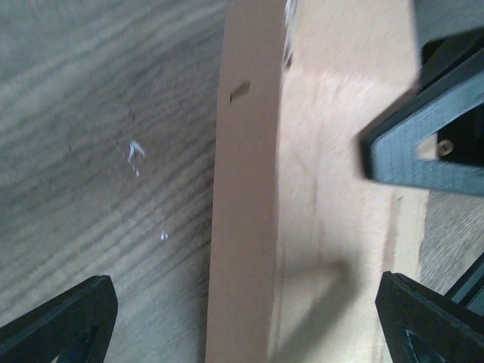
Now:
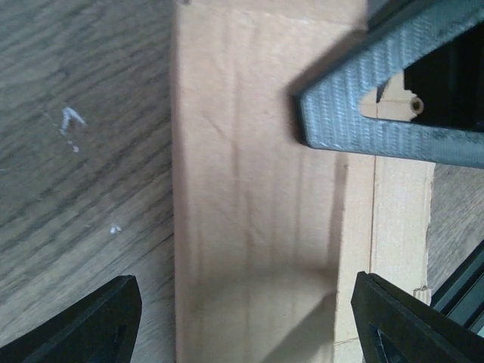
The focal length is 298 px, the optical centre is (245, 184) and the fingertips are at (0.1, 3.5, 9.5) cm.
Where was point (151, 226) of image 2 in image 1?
[192, 235]
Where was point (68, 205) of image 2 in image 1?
[130, 216]
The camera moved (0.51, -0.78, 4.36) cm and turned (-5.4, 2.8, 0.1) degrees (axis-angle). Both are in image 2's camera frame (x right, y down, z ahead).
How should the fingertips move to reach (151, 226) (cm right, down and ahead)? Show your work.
In image 1: (192, 235)
Lens distortion: small
Corrected for the turn = (192, 235) rotated by (5.4, -2.8, -0.1) degrees = (178, 207)
Shift in x = 178 - 151 = 27 px
Pixels from centre = 178 - 245 = -67 px
Depth = (focal length * move right - pixels from centre * move ahead) / shift = (298 * 0.51 - (-67) * 4.36) / 27 = (151.98 - (-292.12)) / 27 = 444.1 / 27 = 16.4 cm
Right of the camera = (x - centre x) * depth / focal length = (151 - 245) * 16.4 / 298 = -5.2 cm
Down from the camera = (y - centre y) * depth / focal length = (226 - 184) * 16.4 / 298 = 2.3 cm
From the fingertips = (right, down, depth) - fingertips = (-5.2, 2.3, 16.4) - (0.1, 3.5, 9.5) = (-5.3, -1.2, 6.9) cm
Between the fingers? no
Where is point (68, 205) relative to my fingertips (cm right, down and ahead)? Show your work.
In image 1: (130, 216)
Lens distortion: small
Corrected for the turn = (130, 216) rotated by (5.4, -2.8, -0.1) degrees = (114, 188)
Shift in x = 114 - 68 = 46 px
Pixels from centre = 114 - 245 = -131 px
Depth = (focal length * move right - pixels from centre * move ahead) / shift = (298 * 0.51 - (-131) * 4.36) / 46 = (151.98 - (-571.16)) / 46 = 723.14 / 46 = 15.7 cm
Right of the camera = (x - centre x) * depth / focal length = (68 - 245) * 15.7 / 298 = -9.3 cm
Down from the camera = (y - centre y) * depth / focal length = (205 - 184) * 15.7 / 298 = 1.1 cm
From the fingertips = (right, down, depth) - fingertips = (-9.3, 1.1, 15.7) - (0.1, 3.5, 9.5) = (-9.4, -2.4, 6.2) cm
Between the fingers? no
